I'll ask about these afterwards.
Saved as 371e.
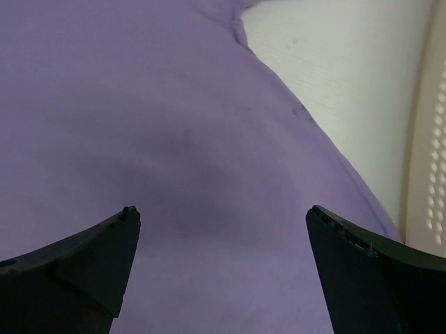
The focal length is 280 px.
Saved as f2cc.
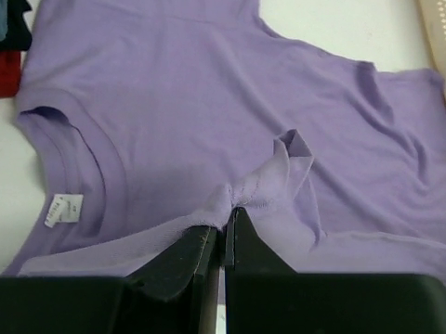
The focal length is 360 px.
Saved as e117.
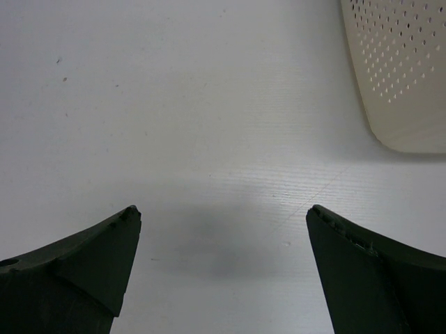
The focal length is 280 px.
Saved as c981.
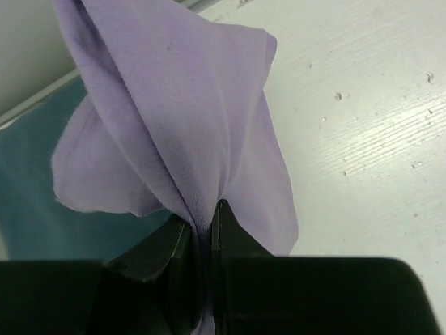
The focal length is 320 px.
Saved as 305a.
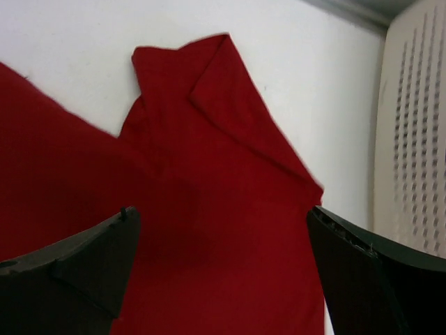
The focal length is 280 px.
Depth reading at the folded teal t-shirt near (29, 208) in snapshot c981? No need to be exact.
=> 318 mm
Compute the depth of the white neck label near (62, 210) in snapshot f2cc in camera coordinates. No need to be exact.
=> 312 mm
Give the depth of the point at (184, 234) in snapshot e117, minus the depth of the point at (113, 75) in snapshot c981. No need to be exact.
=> 177 mm
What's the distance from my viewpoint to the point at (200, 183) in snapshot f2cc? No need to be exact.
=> 374 mm
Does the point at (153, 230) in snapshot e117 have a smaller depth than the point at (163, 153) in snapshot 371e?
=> No
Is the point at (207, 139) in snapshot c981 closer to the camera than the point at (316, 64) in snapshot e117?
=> Yes
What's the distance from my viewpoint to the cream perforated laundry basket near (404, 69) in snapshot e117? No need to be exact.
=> 216 mm
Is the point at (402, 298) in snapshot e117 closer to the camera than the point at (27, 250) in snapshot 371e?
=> Yes
